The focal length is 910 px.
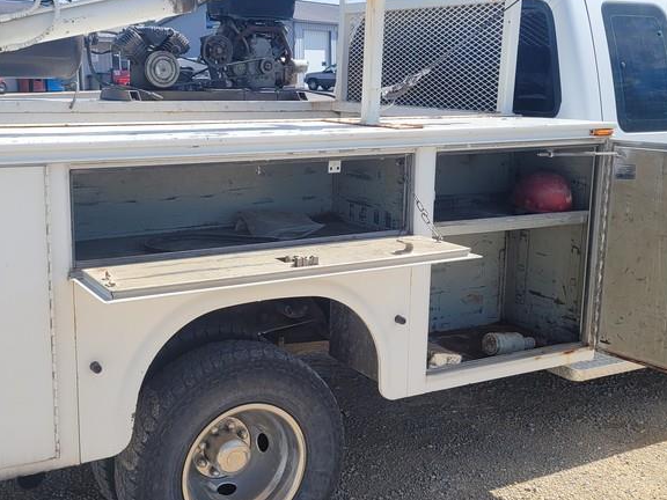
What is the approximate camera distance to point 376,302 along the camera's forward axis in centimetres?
354

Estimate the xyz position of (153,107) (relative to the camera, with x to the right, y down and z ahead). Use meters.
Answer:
(-1.01, -0.80, 5.11)

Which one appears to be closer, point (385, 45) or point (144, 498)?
point (144, 498)

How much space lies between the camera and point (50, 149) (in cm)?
281

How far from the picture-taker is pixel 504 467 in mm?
4417

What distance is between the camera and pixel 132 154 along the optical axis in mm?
2999

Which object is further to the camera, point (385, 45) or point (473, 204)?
point (385, 45)

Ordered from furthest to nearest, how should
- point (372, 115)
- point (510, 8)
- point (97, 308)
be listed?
point (510, 8), point (372, 115), point (97, 308)

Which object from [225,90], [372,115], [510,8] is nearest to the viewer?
[372,115]

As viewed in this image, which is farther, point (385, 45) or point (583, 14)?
point (385, 45)

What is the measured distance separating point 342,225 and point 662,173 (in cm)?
144

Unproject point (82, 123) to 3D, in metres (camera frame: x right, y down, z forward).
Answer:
(-1.17, -0.59, 4.23)

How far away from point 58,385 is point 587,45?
316 cm

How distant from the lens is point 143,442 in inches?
123

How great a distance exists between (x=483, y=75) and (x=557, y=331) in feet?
4.72

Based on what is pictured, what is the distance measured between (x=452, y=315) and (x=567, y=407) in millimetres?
896

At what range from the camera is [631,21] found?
4.84m

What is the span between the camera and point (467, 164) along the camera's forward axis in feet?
16.2

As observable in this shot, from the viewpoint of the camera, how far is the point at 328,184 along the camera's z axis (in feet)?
14.8

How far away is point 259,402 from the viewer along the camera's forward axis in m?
3.32

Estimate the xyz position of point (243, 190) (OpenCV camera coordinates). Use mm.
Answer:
(-420, -278, 4245)

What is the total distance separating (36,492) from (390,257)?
200 cm

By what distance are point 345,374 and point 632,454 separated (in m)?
1.78
